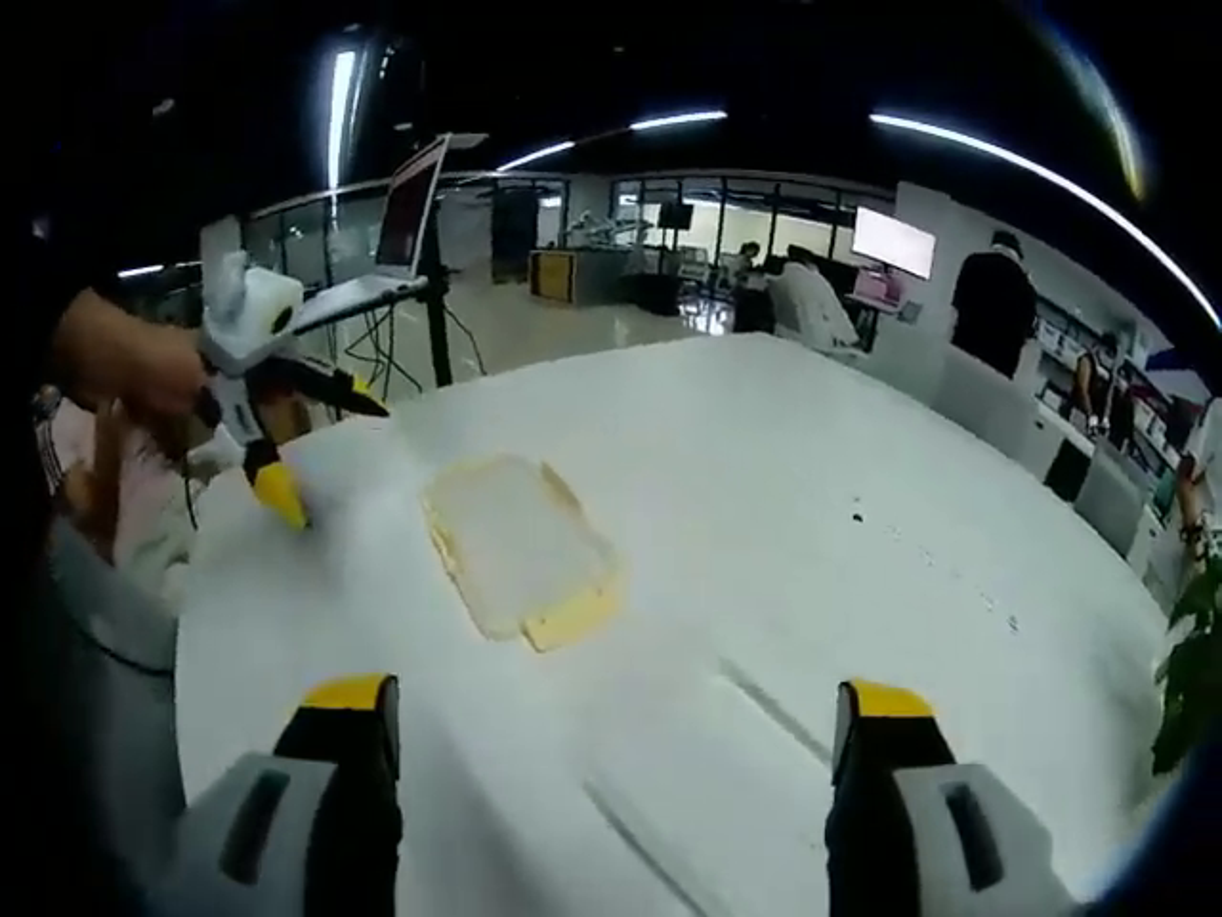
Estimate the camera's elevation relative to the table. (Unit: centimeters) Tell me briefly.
The camera is 20.9 cm above the table.
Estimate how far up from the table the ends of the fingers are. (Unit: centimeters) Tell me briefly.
To bring its tips level with the table, the hand must descend 9.0 cm.
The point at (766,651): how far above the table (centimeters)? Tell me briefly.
Relative to the table, the height of the point at (766,651) is 0.0 cm.
